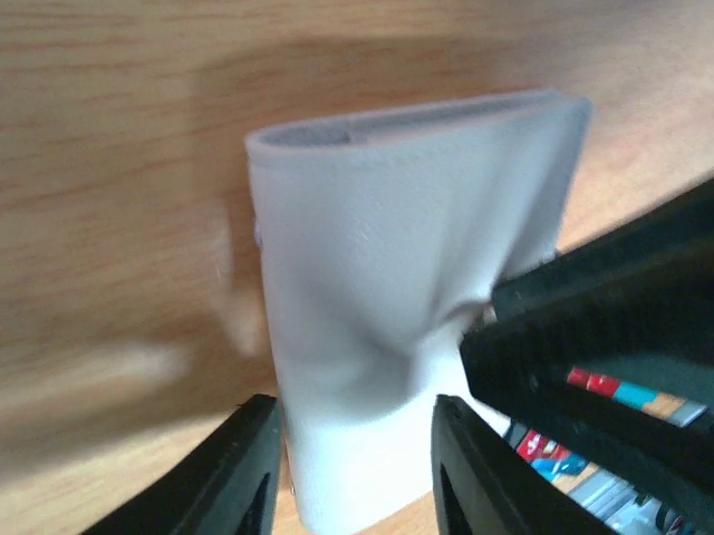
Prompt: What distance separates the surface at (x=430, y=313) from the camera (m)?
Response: 0.090 m

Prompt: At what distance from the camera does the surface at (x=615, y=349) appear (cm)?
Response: 6.4 cm

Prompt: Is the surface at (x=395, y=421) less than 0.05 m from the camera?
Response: Nope

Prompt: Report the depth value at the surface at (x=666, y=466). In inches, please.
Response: 2.6 in

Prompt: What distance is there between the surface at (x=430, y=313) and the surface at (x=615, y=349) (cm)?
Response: 3.5 cm

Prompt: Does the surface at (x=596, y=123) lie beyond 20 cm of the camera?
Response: Nope

